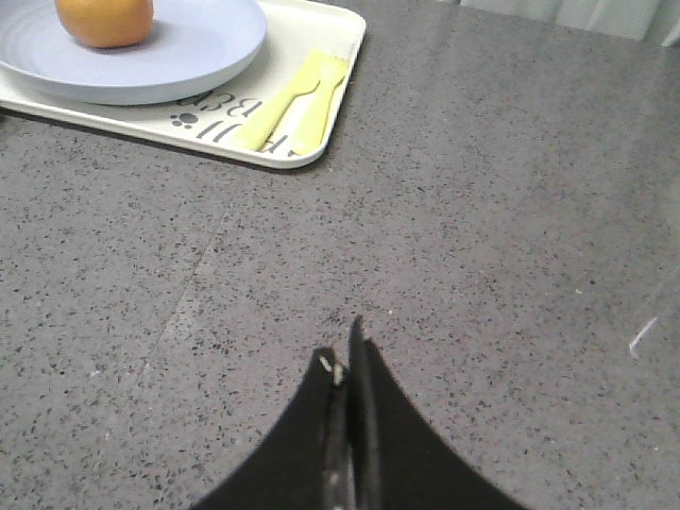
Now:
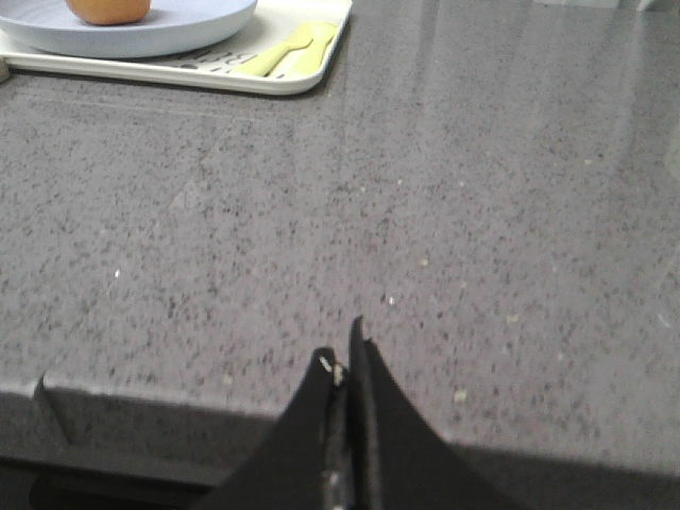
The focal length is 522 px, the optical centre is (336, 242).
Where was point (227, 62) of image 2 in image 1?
[229, 111]
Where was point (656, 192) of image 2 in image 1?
[638, 340]
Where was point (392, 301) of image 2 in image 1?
hidden
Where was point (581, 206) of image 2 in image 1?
[564, 356]
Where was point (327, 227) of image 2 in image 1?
hidden
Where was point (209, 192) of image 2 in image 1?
[201, 318]
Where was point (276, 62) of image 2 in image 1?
[281, 115]
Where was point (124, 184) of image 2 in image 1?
[117, 301]
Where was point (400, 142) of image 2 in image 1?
[396, 249]
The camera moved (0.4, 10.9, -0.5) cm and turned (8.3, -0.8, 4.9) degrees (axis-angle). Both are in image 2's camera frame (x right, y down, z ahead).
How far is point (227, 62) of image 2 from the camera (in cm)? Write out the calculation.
Same point in image 1: (229, 111)
Lens distortion: small
Without the rotation = (229, 111) rotated by (-8.3, 0.8, -4.9) degrees = (232, 198)
Shift in y = 198 - 62 = 136 px
Pixels from centre = 198 - 242 = -44 px
Depth = (focal length * move down - pixels from centre * move ahead) / shift = (522 * 10.9 - (-44) * (-0.5)) / 136 = (5689.8 - 22) / 136 = 5667.8 / 136 = 41.7 cm
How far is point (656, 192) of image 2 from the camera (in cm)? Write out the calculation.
Same point in image 1: (638, 340)
Lens distortion: small
Without the rotation = (638, 340) rotated by (-8.3, 0.8, -4.9) degrees = (670, 394)
Shift in y = 394 - 192 = 202 px
Pixels from centre = 394 - 242 = 152 px
Depth = (focal length * move down - pixels from centre * move ahead) / shift = (522 * 10.9 - 152 * (-0.5)) / 202 = (5689.8 - (-76)) / 202 = 5765.8 / 202 = 28.5 cm
